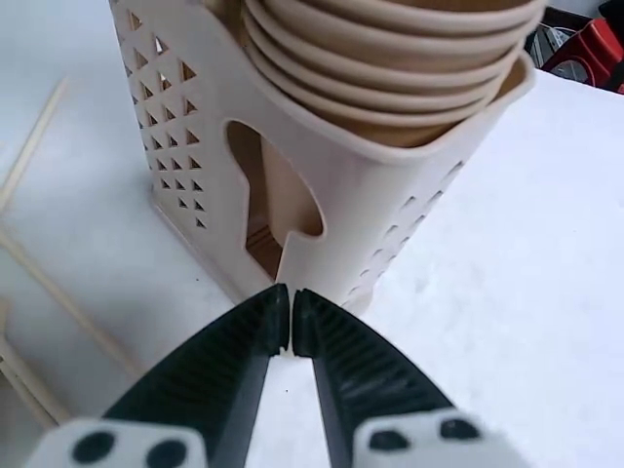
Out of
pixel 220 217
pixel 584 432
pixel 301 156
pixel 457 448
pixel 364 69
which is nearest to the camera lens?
pixel 457 448

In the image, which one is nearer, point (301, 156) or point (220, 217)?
point (301, 156)

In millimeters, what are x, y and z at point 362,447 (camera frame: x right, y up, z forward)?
(7, -36, 74)

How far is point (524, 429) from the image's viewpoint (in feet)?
0.759

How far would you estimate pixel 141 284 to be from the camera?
0.778 ft

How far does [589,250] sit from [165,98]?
0.944 ft

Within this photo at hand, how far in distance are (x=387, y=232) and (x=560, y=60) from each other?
1269 mm

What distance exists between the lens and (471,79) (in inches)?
3.82

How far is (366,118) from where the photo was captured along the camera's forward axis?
10.1 cm

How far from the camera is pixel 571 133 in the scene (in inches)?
14.62

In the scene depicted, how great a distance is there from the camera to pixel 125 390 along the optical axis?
0.683 feet

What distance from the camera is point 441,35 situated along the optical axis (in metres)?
0.086

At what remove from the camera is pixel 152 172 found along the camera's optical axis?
232 millimetres

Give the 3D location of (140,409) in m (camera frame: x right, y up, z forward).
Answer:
(-0.034, -0.033, 0.083)

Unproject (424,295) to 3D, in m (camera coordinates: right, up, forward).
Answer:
(0.062, -0.037, 0.264)

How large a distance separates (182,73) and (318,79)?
0.224ft

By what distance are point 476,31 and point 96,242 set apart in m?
0.227

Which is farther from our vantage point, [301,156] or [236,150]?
[236,150]

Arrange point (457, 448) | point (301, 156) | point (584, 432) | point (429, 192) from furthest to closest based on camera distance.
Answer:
point (584, 432) → point (429, 192) → point (301, 156) → point (457, 448)

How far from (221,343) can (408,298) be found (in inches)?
6.81

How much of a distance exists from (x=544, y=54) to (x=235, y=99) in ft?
6.133

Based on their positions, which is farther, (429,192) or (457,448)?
(429,192)

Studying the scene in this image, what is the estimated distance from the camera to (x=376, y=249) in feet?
0.486
